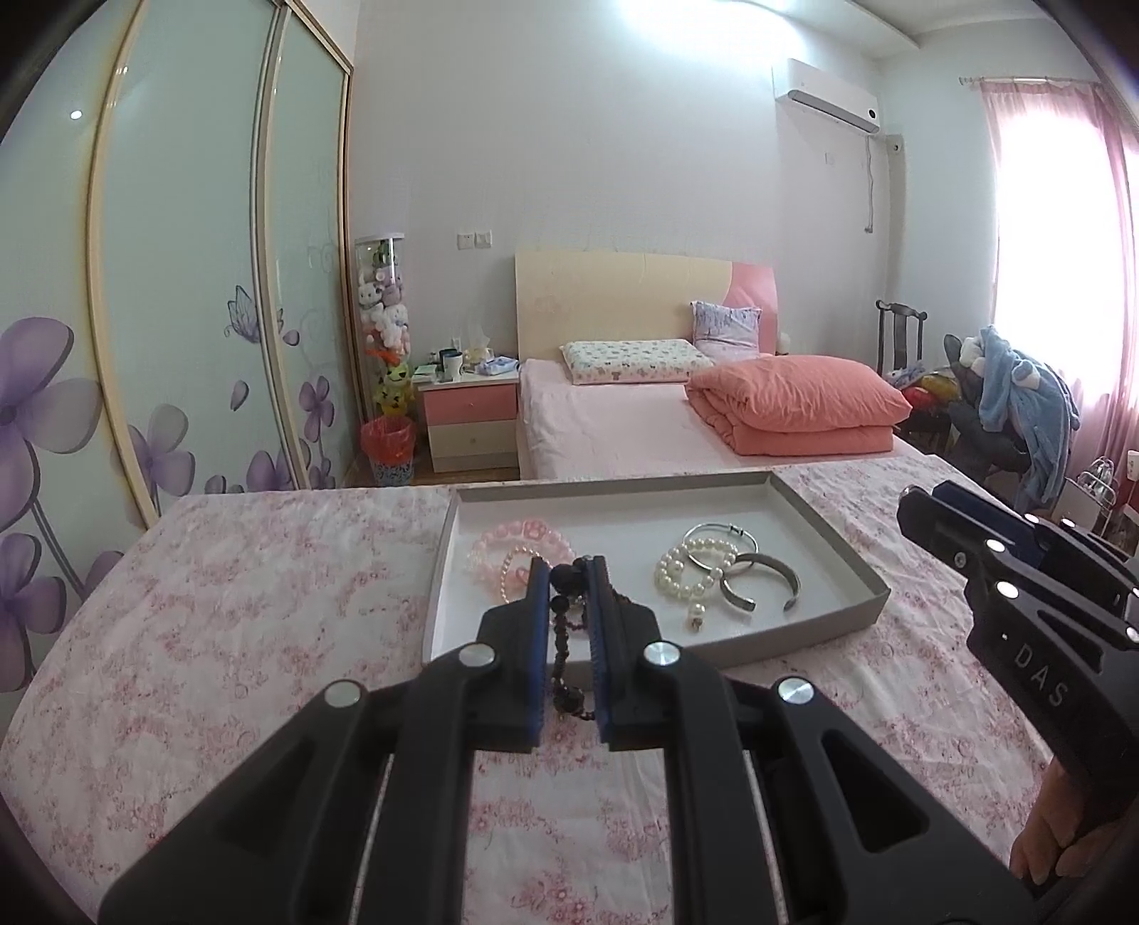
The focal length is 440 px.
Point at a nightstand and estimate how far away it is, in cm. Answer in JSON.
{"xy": [472, 413], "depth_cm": 194.8}
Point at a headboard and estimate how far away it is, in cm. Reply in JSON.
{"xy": [571, 294], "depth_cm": 206.3}
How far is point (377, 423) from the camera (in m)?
1.95
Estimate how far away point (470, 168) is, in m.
1.77
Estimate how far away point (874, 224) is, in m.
2.12
